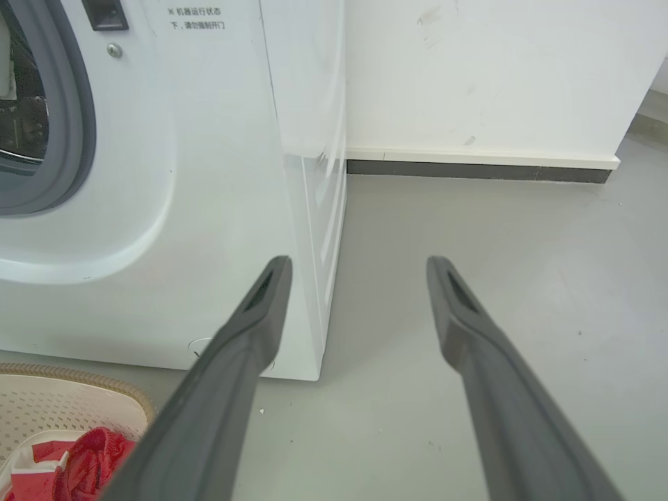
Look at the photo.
Is the distance from the camera to the dark baseboard at 475,170 smaller than the distance from the camera to the surface at 635,440? Answer yes or no.
No
How far does the camera sit from the surface at 345,344 (centimetres)?
57.5
what is distance of the surface at 409,277 to the camera
(in centimetres)
66.8
Which has the larger depth value, the surface at 232,142 or the surface at 6,463?
surface at 6,463
What's the range from the camera to the surface at 469,20 (centimetres)?
64.5
Length of the straight line joining the surface at 635,440 and the dark baseboard at 475,170 (centimetres)?
64.2
